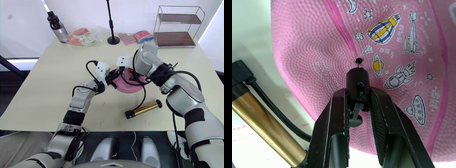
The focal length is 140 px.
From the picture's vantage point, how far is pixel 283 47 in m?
0.10

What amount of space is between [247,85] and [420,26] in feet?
0.66

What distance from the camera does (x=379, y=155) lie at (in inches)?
2.85

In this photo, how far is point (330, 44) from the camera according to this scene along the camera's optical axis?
0.10 meters

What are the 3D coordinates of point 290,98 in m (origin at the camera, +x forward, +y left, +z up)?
(0.210, 0.081, -0.024)

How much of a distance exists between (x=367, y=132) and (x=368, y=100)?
3.3 centimetres

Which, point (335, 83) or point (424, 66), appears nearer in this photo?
point (424, 66)

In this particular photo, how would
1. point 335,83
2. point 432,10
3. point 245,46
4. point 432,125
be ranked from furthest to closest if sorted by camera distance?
point 245,46
point 335,83
point 432,125
point 432,10

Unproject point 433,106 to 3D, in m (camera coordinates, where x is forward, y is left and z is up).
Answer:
(0.081, -0.053, -0.014)

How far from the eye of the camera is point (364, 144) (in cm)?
11.2

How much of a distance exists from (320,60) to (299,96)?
35 millimetres

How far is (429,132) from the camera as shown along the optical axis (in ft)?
0.28

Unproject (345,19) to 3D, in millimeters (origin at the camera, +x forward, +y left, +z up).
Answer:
(81, -1, 38)

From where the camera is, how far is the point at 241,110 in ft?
0.57

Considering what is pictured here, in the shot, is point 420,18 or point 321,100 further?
point 321,100

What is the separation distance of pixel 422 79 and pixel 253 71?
210 millimetres

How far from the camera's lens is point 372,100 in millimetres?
90

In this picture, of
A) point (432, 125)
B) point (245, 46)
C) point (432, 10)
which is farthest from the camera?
point (245, 46)

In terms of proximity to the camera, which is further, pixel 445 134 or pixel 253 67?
pixel 253 67

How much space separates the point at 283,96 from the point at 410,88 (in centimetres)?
18.1

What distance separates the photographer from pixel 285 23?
9.0 centimetres

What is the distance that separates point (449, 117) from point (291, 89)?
0.355ft

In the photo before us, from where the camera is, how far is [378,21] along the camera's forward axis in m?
0.08
